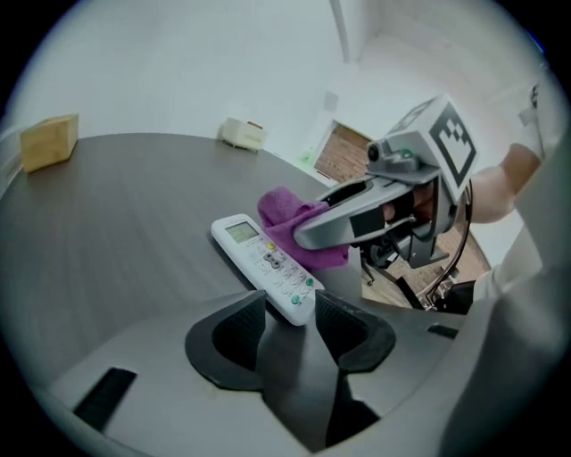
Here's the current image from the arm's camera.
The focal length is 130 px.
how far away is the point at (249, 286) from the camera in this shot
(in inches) 4 inches.
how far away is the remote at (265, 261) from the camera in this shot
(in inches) 5 inches.
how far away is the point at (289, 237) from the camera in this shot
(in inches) 5 inches.
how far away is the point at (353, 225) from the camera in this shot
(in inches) 4 inches.
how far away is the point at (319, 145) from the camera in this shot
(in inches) 62 inches.
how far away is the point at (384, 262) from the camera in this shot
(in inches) 50 inches.
